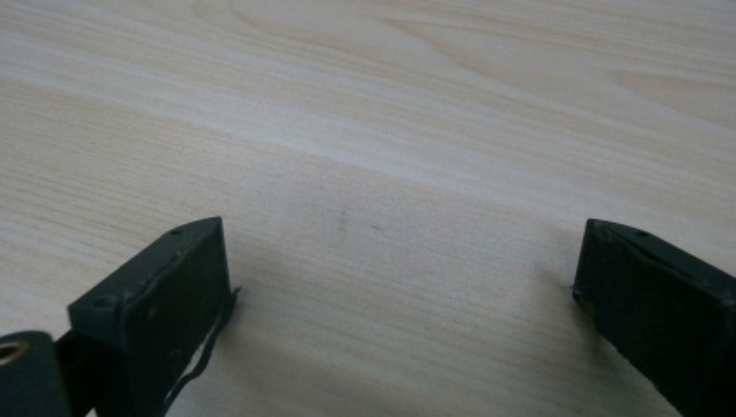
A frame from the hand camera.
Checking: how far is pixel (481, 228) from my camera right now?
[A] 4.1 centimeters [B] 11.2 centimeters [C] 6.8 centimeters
[B] 11.2 centimeters
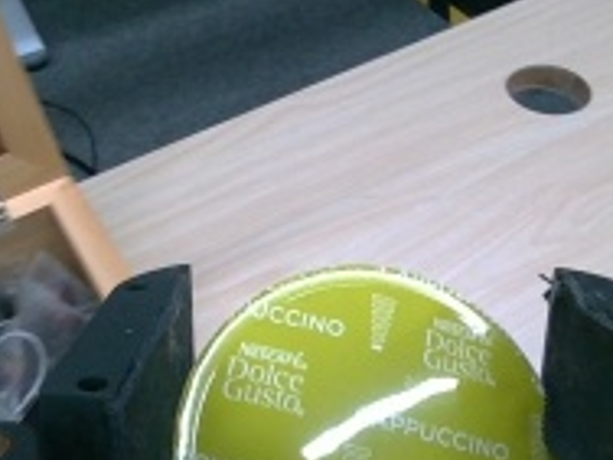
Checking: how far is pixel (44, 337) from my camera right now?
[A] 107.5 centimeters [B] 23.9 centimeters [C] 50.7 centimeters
[B] 23.9 centimeters
